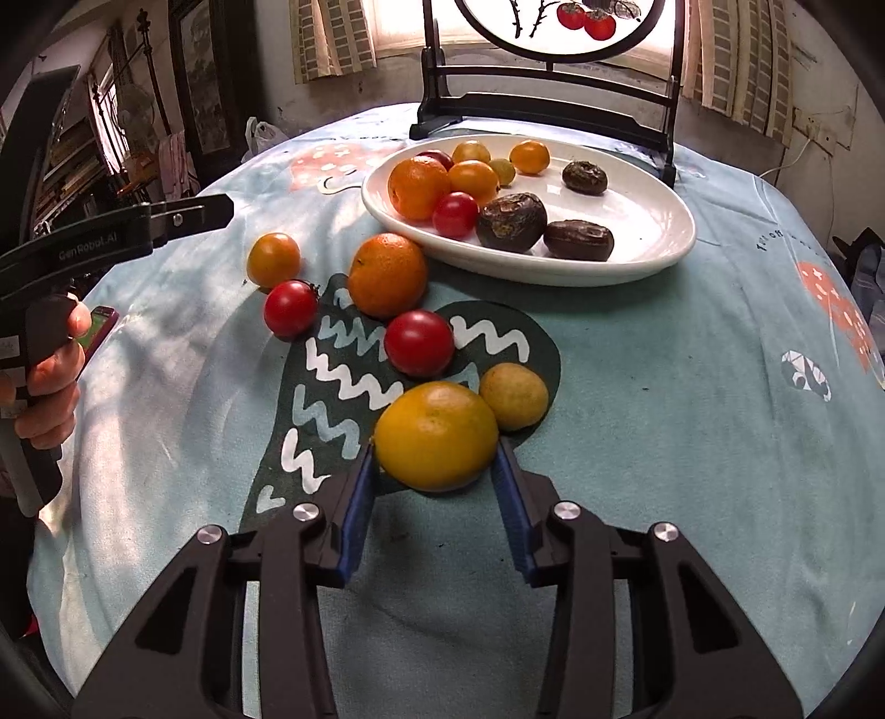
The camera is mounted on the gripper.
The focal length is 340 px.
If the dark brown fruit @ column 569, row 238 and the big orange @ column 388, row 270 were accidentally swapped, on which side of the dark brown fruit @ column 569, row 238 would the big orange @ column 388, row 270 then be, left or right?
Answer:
Right.
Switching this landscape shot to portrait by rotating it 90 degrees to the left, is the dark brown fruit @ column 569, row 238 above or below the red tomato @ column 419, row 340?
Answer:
Above.
